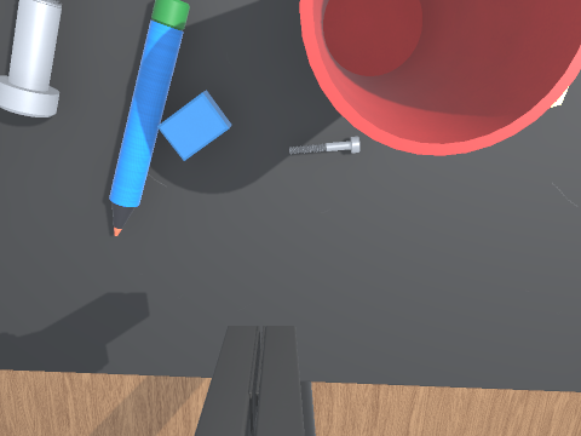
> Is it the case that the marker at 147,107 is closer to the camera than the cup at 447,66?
Nope.
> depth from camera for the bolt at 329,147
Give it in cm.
~22.7 cm.
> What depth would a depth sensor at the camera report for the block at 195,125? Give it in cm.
~21.5 cm.
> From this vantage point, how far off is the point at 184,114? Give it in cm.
~21.4 cm.
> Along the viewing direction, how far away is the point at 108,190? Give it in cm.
~23.9 cm.
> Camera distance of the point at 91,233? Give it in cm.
~24.6 cm.
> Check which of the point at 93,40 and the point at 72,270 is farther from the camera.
The point at 72,270.
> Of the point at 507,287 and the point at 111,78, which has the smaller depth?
The point at 111,78.
